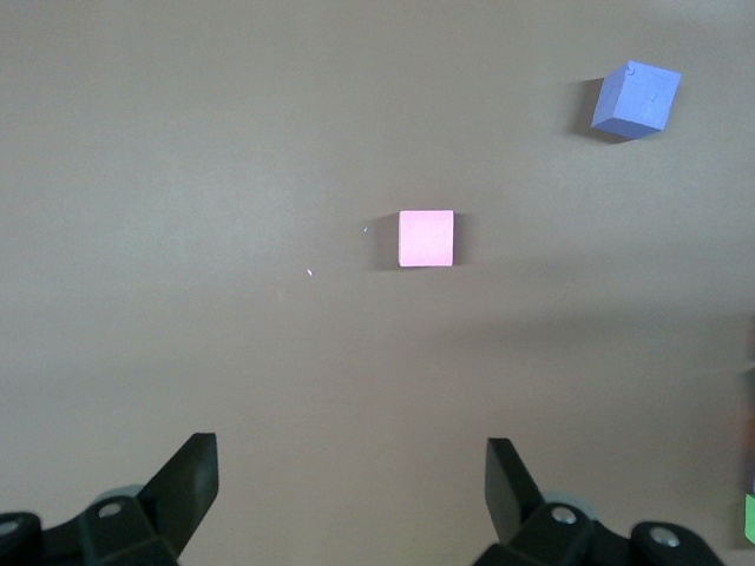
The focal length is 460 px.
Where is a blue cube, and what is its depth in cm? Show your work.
Position in the image: (638, 93)
Endpoints: (600, 90), (669, 109)
Size in pixels = √((669 - 600)² + (109 - 90)²) = 72 px
Real size ≈ 7.9 cm
Depth = focal length · real size / size in pixels = 460 · 7.9 / 72 = 50.5 cm
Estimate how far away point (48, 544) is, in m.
0.102
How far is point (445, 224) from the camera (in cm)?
51.7
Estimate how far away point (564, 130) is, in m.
0.561
